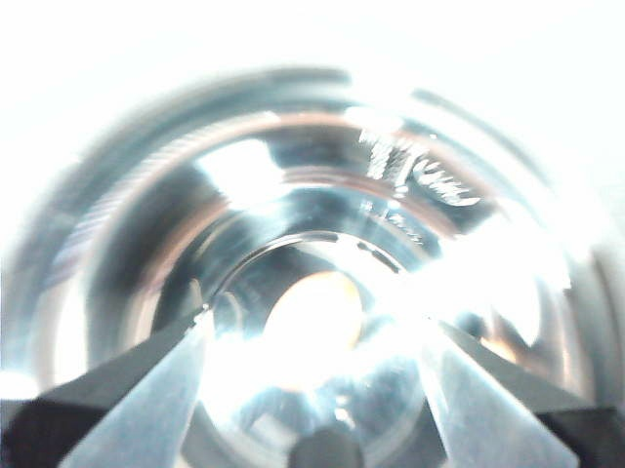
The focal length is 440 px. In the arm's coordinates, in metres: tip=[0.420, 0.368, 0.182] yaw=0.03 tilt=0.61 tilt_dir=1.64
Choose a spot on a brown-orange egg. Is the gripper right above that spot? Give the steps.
Brown-orange egg: at (317, 307)
Spot straight below the gripper: (323, 329)
Error right in the image ≈ -0.004 m
Error up in the image ≈ 0.013 m
Image right, in the arm's axes = (cos(yaw), sin(yaw)) = (cos(0.03), sin(0.03)) = (1.000, 0.030)
Image up, in the arm's axes = (-sin(yaw), cos(yaw)) = (-0.030, 1.000)
Move = error right · image right + error up · image up = -0.004 · (1.000, 0.030) + 0.013 · (-0.030, 1.000) = (-0.004, 0.013) m
Goal = tip + move = (0.420, 0.368) + (-0.004, 0.013) = (0.416, 0.381) m
Distance to move = √((-0.004)² + 0.013²) = 0.014 m
Lined up (within 0.02 m)? 0.014 < 0.02, so yes
